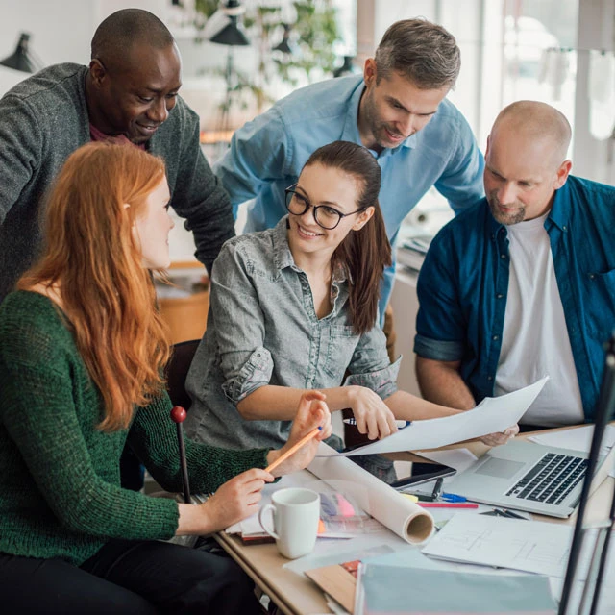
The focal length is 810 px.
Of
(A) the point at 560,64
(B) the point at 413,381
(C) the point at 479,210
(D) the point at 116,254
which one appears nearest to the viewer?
(D) the point at 116,254

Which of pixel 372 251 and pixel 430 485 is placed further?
pixel 372 251

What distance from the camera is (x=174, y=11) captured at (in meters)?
6.00

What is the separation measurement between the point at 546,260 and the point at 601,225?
0.49ft

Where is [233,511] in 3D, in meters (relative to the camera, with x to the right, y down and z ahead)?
(-0.11, 0.31, 1.24)

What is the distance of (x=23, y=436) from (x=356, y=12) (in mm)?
3364

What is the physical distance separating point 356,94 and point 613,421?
3.35 feet

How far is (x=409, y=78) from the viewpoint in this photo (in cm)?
187

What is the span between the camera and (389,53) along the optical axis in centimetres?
190

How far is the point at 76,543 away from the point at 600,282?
1.30m

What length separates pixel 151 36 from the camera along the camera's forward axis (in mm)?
1682

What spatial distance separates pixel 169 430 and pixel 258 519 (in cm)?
27

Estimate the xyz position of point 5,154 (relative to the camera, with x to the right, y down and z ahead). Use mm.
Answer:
(-602, -305, 1622)

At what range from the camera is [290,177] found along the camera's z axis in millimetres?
2164

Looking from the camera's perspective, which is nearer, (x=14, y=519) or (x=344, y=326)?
(x=14, y=519)

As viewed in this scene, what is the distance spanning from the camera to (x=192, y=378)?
1697mm

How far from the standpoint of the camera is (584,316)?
1903 mm

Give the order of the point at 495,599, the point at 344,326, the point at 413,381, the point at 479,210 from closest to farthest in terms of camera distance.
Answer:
1. the point at 495,599
2. the point at 344,326
3. the point at 479,210
4. the point at 413,381

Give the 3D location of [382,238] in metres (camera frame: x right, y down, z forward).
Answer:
(0.17, -0.15, 1.79)

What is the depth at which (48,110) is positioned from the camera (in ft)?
5.57

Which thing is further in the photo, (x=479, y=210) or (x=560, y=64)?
(x=560, y=64)

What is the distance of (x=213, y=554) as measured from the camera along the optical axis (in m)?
1.29

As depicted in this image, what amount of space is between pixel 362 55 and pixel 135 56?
2481 mm
